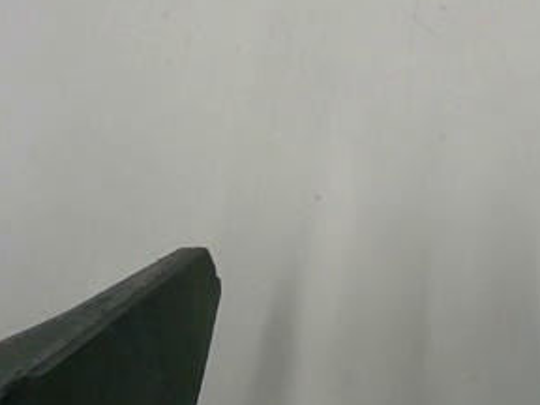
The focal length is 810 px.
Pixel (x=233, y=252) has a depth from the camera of 8.5 in.
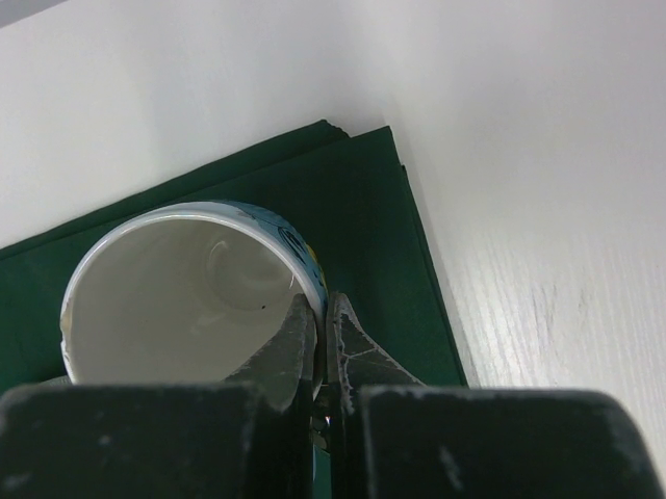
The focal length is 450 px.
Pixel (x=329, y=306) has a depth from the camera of 5.1 in.
